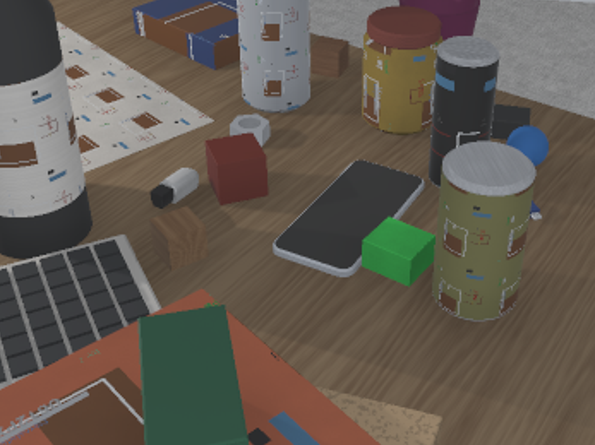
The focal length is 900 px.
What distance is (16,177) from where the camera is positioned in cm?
69.5

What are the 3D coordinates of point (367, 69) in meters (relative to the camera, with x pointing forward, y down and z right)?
(0.852, -0.146, 0.066)

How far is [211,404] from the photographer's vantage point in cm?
39.9

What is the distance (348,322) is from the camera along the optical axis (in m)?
0.67

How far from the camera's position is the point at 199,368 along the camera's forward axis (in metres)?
0.42

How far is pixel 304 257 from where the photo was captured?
0.72 m

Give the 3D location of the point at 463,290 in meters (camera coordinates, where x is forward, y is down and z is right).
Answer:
(0.644, 0.049, 0.120)

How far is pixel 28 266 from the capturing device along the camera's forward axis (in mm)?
707

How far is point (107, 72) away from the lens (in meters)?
0.99

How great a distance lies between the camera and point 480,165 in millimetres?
611

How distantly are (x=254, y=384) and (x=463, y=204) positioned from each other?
0.20 metres

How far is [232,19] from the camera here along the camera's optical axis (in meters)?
1.02

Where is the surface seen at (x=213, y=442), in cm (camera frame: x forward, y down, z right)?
(38.3, 8.9, -3.2)
